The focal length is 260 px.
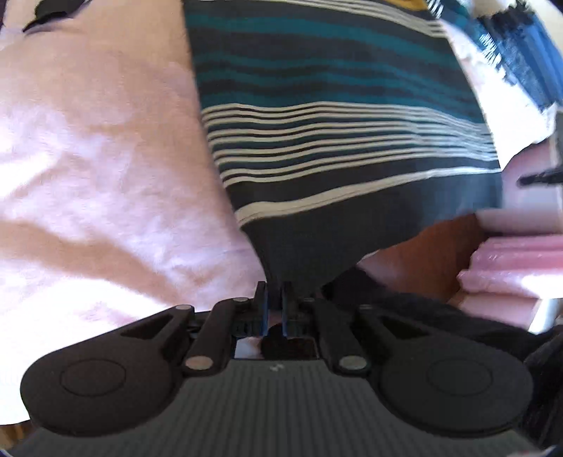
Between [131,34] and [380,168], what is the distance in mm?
277

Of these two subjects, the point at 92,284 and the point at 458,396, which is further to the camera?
the point at 92,284

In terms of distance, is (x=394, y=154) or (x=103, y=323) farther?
(x=394, y=154)

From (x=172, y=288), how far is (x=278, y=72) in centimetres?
19.9

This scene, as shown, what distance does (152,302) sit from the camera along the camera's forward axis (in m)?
0.169

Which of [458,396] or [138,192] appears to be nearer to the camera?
[458,396]

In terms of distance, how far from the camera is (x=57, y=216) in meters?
0.149

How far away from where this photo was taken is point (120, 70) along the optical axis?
162 millimetres

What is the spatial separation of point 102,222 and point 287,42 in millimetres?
225

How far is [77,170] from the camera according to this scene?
152 millimetres

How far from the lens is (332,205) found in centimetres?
20.7

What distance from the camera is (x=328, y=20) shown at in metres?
0.217

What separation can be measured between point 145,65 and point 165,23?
64 mm

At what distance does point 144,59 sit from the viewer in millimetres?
169

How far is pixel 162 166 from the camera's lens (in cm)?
17.5

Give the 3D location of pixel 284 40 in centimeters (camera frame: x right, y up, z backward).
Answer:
(0.2, 18.6, -20.1)

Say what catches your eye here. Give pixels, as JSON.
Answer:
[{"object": "striped garment", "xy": [334, 141]}]

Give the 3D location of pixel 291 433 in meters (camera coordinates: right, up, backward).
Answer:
(0.002, -0.039, -0.041)
